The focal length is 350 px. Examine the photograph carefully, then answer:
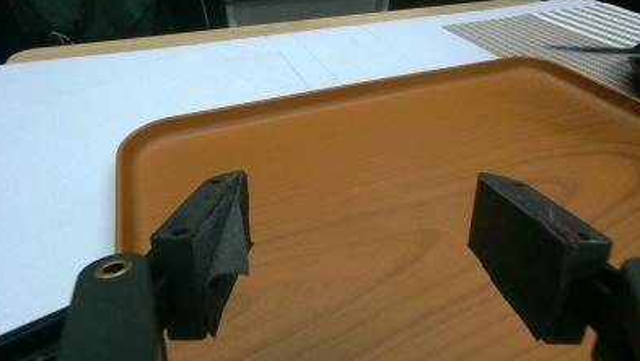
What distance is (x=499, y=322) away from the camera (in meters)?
0.150

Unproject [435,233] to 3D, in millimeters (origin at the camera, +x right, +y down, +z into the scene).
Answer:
(62, 28, 187)

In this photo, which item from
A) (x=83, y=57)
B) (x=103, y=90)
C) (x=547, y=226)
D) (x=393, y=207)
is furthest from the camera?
(x=83, y=57)

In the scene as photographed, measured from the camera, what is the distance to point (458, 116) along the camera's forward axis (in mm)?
277

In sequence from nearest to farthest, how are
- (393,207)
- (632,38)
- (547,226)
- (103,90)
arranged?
(547,226), (393,207), (103,90), (632,38)

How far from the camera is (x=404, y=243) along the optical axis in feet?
0.597

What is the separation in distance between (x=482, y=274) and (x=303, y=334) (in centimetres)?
9.0

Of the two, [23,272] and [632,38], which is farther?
[632,38]

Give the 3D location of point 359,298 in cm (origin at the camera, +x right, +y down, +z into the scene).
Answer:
(1.8, 5.3, 15.8)

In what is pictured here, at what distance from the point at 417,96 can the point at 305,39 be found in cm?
17.0

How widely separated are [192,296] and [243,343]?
0.269 feet

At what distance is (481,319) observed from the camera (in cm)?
15.1

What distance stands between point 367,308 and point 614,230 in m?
0.148

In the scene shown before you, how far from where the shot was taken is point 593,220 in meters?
0.195

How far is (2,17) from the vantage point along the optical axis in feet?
2.997

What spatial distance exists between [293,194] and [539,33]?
1.357 feet

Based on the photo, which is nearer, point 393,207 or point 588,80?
point 393,207

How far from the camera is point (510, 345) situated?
14.3 centimetres

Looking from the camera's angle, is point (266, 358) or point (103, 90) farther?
point (103, 90)

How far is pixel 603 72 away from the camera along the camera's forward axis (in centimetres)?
34.8

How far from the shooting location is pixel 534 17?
478 millimetres

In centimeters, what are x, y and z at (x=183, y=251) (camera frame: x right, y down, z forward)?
(-2.7, 1.4, 7.0)

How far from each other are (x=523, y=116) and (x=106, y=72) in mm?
368
